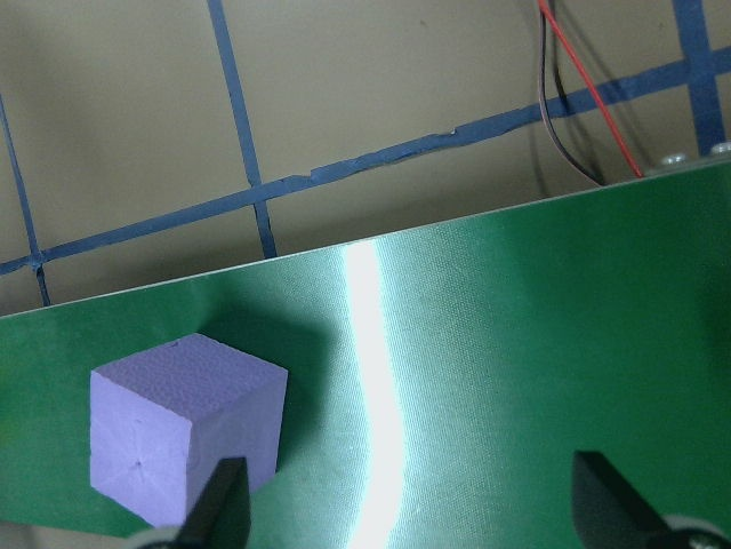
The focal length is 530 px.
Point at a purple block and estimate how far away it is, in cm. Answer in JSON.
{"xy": [189, 403], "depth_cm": 22.0}
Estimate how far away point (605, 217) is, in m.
0.180
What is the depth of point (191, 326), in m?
0.277
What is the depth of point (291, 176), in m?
0.321
